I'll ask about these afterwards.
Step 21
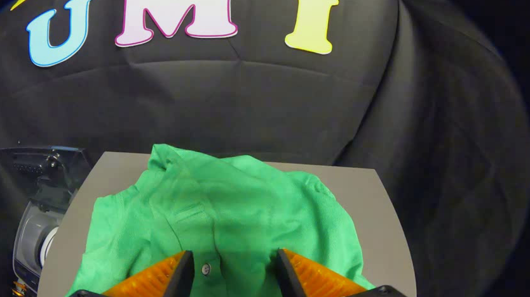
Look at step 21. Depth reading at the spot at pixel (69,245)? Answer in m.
0.116 m

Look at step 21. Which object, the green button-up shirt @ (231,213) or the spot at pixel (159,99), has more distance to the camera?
the spot at pixel (159,99)

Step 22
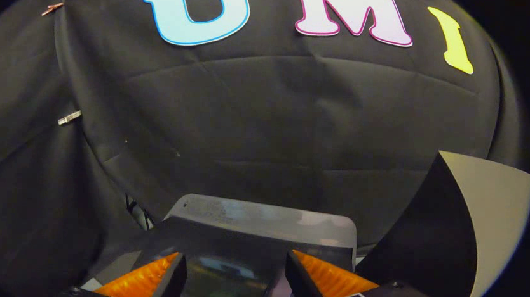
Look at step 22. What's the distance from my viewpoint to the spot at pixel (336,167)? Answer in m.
0.669 m

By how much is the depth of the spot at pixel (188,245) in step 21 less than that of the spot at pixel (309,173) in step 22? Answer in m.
0.573 m

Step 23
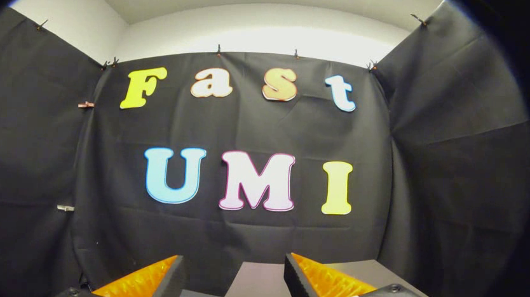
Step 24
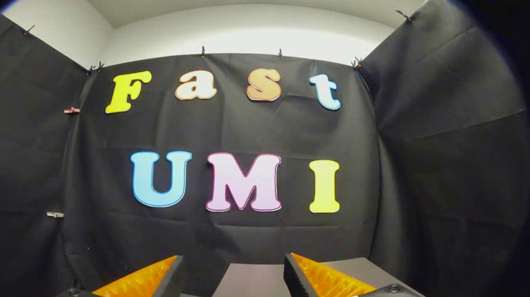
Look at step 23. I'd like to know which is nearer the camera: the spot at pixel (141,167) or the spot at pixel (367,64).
the spot at pixel (141,167)

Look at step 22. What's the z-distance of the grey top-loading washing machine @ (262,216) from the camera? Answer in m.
0.343 m

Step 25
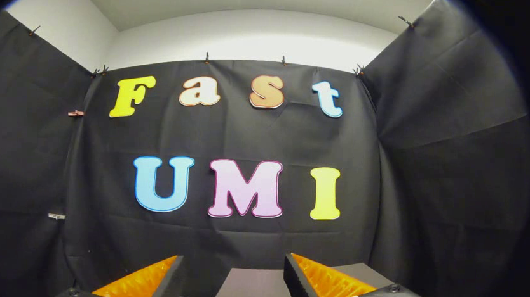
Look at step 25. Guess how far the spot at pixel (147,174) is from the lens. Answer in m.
0.936 m

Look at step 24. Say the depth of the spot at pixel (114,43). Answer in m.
1.284 m

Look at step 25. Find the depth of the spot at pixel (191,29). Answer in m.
1.428 m

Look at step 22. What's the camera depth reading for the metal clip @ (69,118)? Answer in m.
0.556 m

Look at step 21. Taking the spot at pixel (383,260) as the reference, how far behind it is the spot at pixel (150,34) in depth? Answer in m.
0.296 m

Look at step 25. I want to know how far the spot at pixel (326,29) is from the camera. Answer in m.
1.465 m

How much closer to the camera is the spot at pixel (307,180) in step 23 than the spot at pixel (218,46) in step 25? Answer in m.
0.356 m

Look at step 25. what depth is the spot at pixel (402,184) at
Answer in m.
0.890 m

